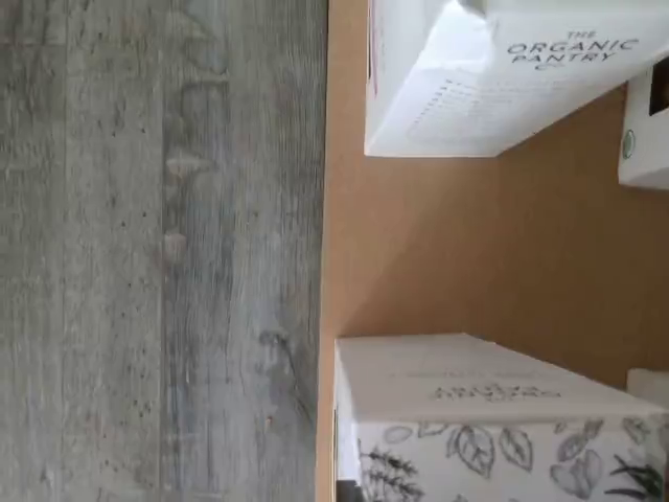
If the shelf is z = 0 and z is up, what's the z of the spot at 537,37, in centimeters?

17.0

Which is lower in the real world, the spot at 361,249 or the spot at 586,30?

spot at 361,249

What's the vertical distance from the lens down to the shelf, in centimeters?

30.7

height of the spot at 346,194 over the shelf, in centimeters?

0.0

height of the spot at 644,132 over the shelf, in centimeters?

2.3

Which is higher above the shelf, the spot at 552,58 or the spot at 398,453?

spot at 398,453

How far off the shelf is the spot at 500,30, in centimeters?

17.3

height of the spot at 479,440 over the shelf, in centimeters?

18.4

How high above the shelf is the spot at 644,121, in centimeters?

2.3

